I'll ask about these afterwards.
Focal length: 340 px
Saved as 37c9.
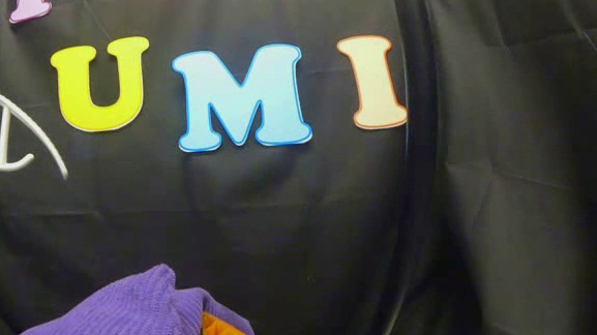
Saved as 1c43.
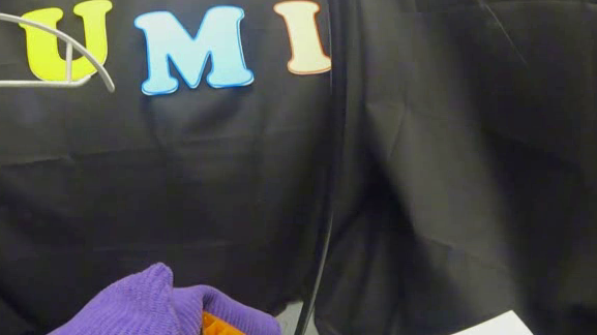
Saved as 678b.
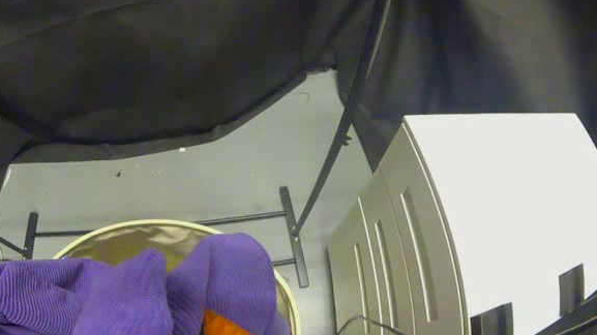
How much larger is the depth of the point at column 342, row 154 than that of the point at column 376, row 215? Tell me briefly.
My estimate is 62.9 cm.
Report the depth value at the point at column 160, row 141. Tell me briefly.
I'd estimate 119.7 cm.
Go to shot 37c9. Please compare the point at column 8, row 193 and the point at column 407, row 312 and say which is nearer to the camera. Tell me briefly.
That would be the point at column 8, row 193.
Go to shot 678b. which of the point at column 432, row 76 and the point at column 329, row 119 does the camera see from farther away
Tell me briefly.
The point at column 329, row 119, I'd say.
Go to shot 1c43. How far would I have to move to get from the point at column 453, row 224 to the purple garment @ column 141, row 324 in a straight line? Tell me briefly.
Somewhere around 90.2 cm.
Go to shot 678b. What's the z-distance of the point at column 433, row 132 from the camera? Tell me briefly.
That's 46.7 cm.
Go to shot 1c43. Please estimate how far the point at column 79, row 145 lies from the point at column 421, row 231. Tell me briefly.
Best guess: 107.7 cm.
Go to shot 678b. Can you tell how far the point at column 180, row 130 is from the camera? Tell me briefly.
About 124.5 cm from the camera.
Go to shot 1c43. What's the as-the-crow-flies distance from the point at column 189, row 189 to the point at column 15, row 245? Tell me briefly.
Around 67.5 cm.
